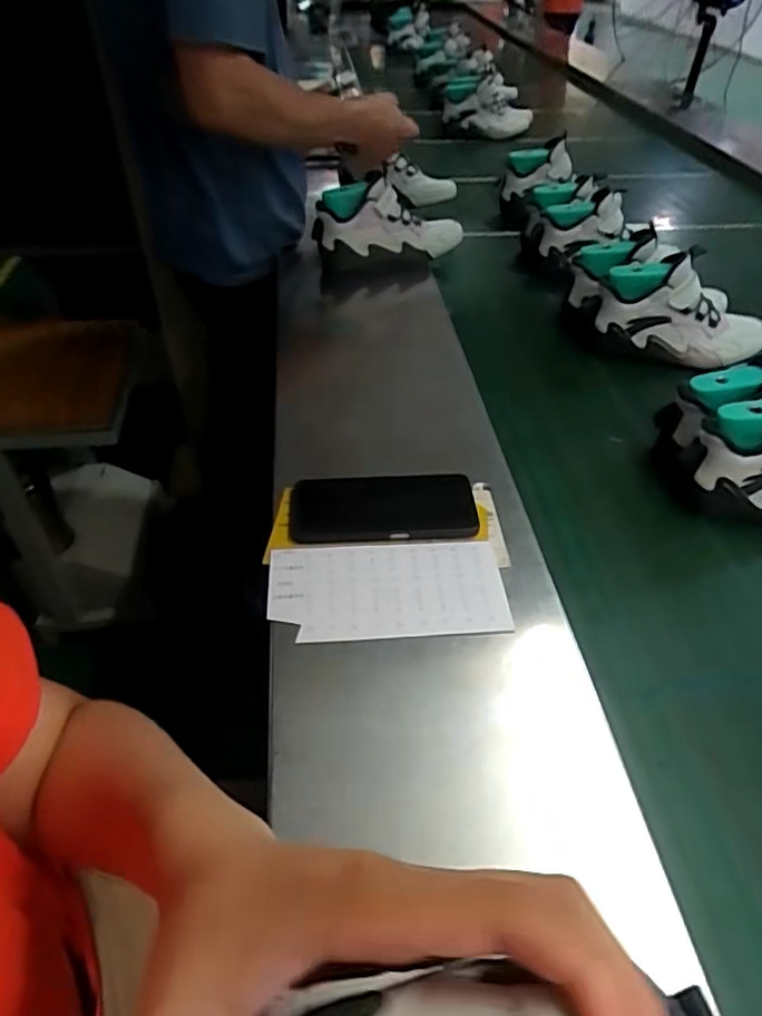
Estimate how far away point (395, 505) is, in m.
0.58
